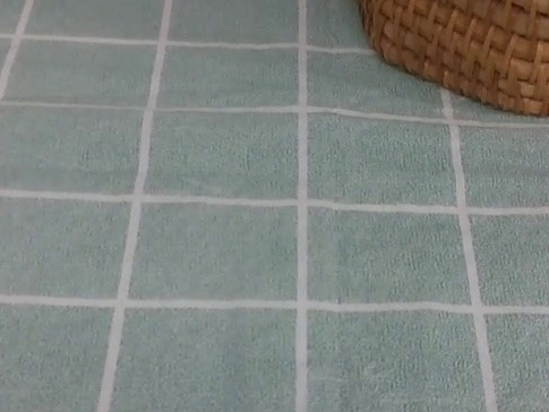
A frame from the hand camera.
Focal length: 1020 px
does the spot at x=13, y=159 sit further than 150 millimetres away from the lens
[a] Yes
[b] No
a
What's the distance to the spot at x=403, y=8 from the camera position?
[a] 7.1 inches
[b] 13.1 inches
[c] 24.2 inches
b
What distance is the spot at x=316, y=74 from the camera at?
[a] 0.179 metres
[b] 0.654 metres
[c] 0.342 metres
c
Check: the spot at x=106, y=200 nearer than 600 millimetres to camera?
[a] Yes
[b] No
a
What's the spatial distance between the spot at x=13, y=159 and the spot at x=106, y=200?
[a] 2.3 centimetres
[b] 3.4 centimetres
b
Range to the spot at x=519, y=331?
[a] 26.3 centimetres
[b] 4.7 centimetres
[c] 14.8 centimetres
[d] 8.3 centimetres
a
